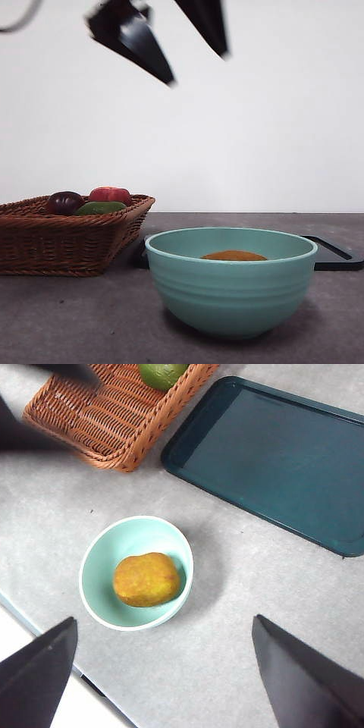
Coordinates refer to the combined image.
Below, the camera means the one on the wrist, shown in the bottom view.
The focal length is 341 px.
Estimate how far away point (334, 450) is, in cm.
38.8
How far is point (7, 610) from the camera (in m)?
0.427
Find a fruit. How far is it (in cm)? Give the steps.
Position in the image: (146, 579)
Endpoints: (112, 586), (179, 574)
Apparent size = √((179 − 112)² + (586 − 574)²) = 68 px
Real size ≈ 7.0 cm
Depth = focal length × real size ÷ apparent size = 341 × 7.0 ÷ 68 = 35.1 cm
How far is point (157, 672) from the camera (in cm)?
34.9
